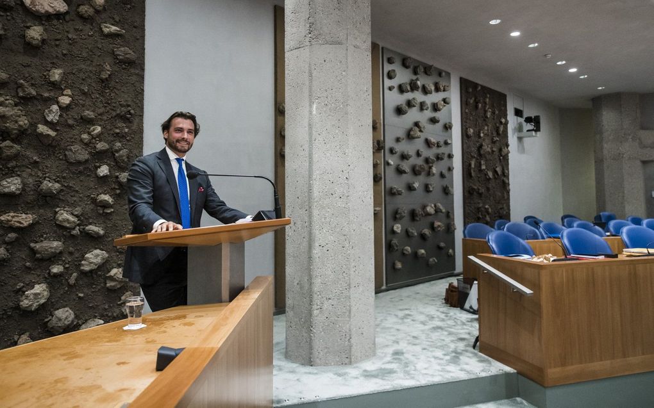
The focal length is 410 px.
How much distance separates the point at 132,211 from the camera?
1.90m

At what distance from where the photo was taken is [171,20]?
3707 millimetres

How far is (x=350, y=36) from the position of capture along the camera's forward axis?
115 inches

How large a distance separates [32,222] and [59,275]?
42cm

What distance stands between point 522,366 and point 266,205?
9.06ft

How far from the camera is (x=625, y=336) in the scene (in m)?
2.53

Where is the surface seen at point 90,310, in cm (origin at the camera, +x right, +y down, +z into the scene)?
(-180, 81, 315)

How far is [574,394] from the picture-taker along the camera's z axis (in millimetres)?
2406

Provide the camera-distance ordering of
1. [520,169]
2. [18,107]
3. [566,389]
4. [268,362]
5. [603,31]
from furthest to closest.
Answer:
[520,169], [603,31], [18,107], [566,389], [268,362]

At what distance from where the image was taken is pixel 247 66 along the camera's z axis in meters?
4.25

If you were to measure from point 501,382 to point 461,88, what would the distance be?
18.9ft

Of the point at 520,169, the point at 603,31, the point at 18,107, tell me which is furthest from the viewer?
the point at 520,169

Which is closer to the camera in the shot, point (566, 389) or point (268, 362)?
point (268, 362)

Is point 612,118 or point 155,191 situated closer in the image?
point 155,191

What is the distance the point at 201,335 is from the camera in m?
0.95

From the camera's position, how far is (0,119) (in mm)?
2789

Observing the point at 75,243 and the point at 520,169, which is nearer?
the point at 75,243

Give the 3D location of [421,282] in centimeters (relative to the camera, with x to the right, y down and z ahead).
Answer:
(142, 118, 623)

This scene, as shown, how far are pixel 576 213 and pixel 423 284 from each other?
6341 millimetres

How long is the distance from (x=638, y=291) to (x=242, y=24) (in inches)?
158

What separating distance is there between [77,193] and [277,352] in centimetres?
192

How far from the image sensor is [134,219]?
1.89 metres

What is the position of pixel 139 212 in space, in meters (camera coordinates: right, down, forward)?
(-0.83, 0.04, 1.82)
